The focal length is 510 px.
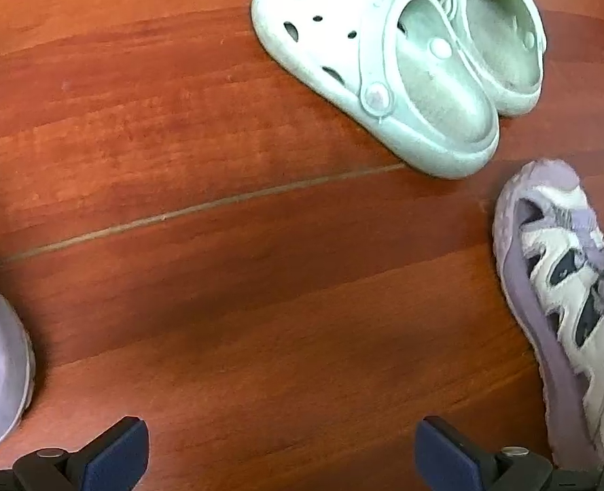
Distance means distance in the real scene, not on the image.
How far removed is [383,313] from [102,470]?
0.174 m

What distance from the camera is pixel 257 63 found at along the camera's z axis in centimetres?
28.8

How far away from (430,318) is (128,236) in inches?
6.13

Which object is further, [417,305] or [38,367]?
[417,305]

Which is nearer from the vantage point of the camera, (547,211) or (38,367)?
(38,367)

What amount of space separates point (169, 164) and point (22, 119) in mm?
89

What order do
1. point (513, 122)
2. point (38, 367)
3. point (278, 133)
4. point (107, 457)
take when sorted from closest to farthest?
1. point (107, 457)
2. point (38, 367)
3. point (278, 133)
4. point (513, 122)

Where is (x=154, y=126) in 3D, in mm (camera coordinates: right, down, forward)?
(-77, -64, 257)

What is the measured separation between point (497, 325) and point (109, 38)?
277mm

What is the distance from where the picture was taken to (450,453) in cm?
10.9

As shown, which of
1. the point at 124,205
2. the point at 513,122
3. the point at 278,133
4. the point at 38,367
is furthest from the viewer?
the point at 513,122

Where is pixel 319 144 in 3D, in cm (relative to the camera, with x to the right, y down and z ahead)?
(1.0, -5.5, 27.7)

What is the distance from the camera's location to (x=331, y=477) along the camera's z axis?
0.215 metres

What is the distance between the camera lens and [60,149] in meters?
0.241

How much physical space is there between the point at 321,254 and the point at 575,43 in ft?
1.108

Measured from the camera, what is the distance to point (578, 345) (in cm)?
22.0

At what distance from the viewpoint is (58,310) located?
213mm

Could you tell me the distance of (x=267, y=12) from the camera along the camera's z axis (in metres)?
0.270

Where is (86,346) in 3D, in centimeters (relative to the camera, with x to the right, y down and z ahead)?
(-9.6, 4.3, 21.0)

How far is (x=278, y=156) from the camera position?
26.8cm

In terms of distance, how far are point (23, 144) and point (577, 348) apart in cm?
29.9

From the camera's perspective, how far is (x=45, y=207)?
22.8 cm
